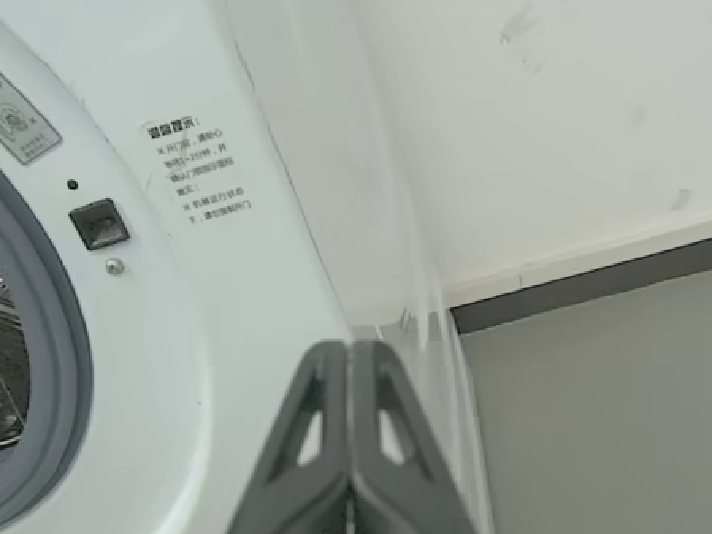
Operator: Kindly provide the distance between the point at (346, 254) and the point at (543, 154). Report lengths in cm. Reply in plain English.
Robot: roughly 62.3cm
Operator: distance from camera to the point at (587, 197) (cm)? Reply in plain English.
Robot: 99.5cm.
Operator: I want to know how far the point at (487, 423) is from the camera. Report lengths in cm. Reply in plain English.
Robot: The depth is 91.9cm.
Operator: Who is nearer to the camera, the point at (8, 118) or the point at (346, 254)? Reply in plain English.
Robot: Should be the point at (8, 118).
